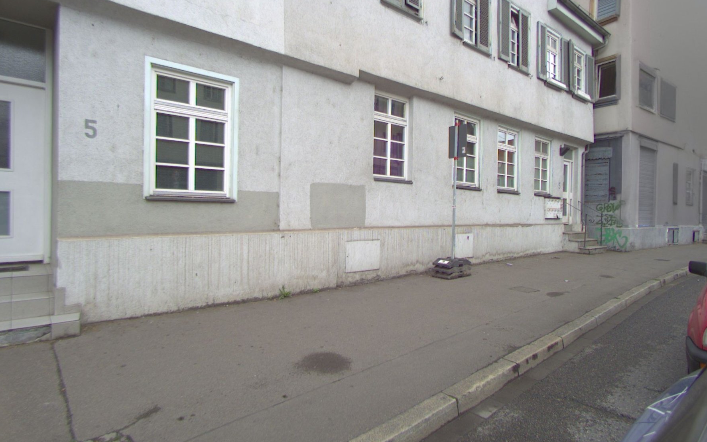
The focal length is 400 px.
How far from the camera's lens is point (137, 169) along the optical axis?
4.73 metres

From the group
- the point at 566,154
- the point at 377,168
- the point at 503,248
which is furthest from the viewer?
the point at 566,154

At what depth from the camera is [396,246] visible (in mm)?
7579

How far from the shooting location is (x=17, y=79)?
4606mm

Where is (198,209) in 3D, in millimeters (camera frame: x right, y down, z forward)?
(-2063, -153, 5213)

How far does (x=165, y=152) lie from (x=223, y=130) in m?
0.86

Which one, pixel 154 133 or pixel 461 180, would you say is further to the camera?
pixel 461 180

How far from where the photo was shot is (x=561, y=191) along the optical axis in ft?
41.7

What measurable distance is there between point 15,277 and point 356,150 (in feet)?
16.3

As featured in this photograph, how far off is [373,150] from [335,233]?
207 cm

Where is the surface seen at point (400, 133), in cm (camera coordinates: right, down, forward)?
(98, -175, 823)

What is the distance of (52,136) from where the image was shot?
14.7 feet

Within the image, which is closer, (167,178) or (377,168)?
(167,178)

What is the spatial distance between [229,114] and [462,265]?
5.09 metres

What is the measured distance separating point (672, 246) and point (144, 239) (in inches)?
662

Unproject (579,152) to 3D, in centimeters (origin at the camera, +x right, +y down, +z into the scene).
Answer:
(771, -224, 1368)

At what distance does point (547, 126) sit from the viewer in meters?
11.6

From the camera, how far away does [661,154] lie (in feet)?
47.2

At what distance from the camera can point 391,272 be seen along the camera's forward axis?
24.6 feet

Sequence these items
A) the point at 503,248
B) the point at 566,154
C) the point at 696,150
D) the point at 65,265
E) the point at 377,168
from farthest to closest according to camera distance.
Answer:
1. the point at 696,150
2. the point at 566,154
3. the point at 503,248
4. the point at 377,168
5. the point at 65,265

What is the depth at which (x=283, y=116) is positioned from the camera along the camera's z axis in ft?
19.7

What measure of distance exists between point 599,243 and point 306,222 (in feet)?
35.8
